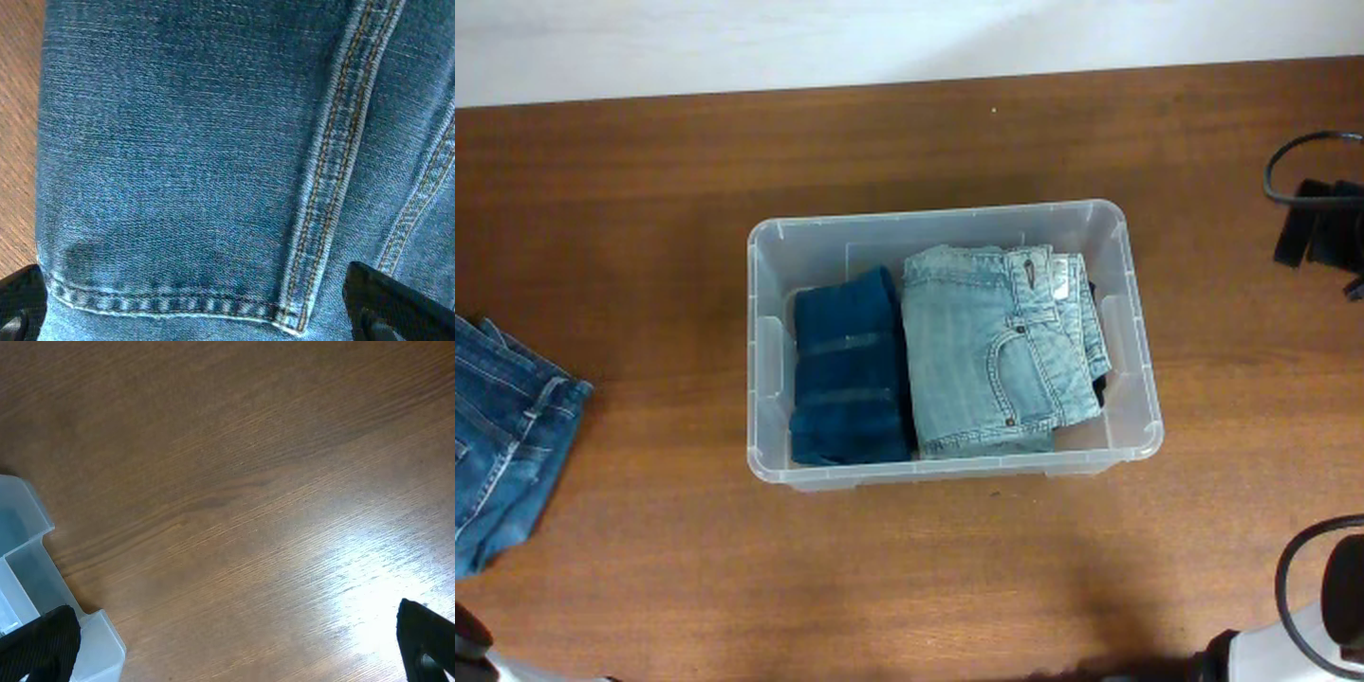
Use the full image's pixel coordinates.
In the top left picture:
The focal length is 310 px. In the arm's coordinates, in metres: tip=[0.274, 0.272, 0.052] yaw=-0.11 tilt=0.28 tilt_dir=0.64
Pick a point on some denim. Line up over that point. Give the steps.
Denim: at (196, 162)
Spot straight below the gripper: (183, 249)
Gap right in the image ~ 0.003 m
Gap up in the image ~ 0.033 m
Image right, in the arm's axes = (cos(yaw), sin(yaw)) = (cos(-0.11), sin(-0.11)) = (0.994, -0.110)
Image up, in the arm's axes = (-sin(yaw), cos(yaw)) = (0.110, 0.994)
Move = gap right * image right + gap up * image up = 0.003 * (0.994, -0.110) + 0.033 * (0.110, 0.994) = (0.007, 0.032) m
New position = tip + move = (0.274, 0.272) + (0.007, 0.032) = (0.281, 0.304) m
Length of the move = sqrt(0.007**2 + 0.032**2) = 0.033 m
Already lined up (within 0.02 m)? 0.033 >= 0.02, so no
